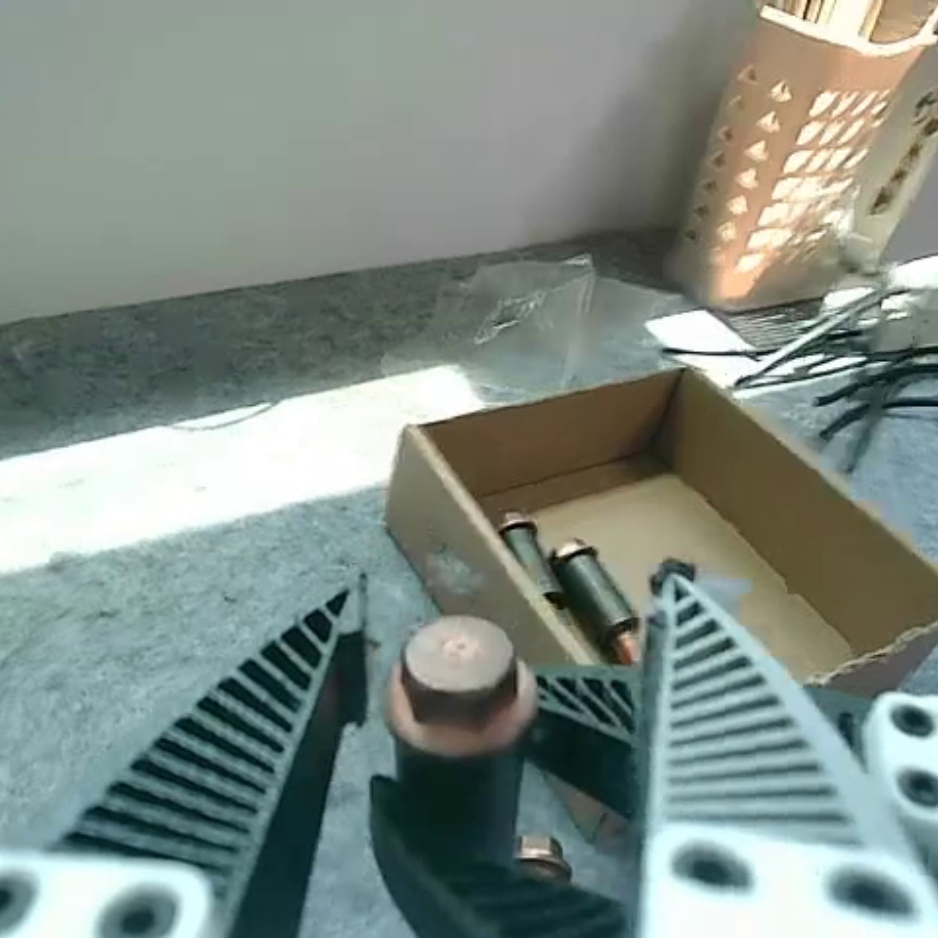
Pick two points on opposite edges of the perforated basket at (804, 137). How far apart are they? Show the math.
Actual size ≈ 15.9 cm
Opposite edges: (730, 310), (839, 44)
Apparent size = √((839 - 730)² + (310 - 44)²) = 287 px
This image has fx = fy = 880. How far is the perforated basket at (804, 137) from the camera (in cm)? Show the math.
Depth = focal length × actual size / apparent size = 880 × 15.9 / 287 = 48.8 cm
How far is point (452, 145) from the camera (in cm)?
52.5
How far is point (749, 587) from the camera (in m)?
0.37
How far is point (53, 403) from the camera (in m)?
0.40
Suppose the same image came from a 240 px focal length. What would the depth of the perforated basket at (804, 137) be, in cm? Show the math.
Depth = focal length × actual size / apparent size = 240 × 15.9 / 287 = 13.3 cm
